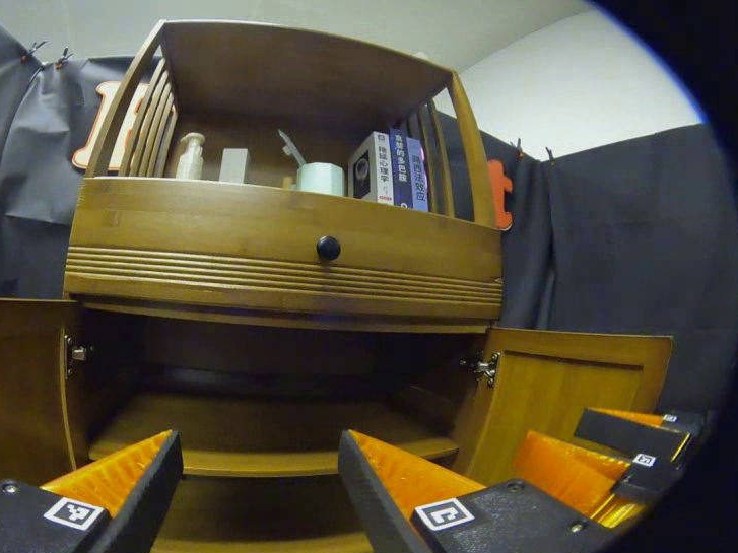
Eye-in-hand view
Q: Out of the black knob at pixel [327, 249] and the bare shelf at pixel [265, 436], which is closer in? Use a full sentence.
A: Weighing the black knob at pixel [327, 249] against the bare shelf at pixel [265, 436] for camera distance, the nearer is the black knob.
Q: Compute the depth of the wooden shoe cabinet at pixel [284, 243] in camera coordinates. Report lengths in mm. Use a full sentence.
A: Seen from the camera, the wooden shoe cabinet at pixel [284, 243] lies at a depth of 316 mm.
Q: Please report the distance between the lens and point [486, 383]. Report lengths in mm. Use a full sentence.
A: From where the picture was taken, point [486, 383] is about 393 mm away.
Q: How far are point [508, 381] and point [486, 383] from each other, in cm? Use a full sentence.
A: Point [486, 383] lies at a distance from point [508, 381] of about 3.7 cm.
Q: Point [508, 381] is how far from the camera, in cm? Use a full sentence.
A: Along the camera's viewing axis, point [508, 381] is 36.3 cm out.
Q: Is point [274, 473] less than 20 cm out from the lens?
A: no
